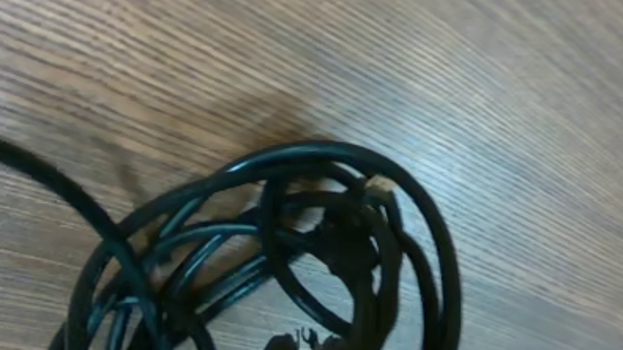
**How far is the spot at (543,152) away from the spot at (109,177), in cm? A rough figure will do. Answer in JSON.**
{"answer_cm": 19}

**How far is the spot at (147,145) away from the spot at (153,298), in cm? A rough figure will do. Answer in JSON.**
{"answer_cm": 5}

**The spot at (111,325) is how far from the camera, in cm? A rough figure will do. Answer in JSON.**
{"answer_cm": 17}

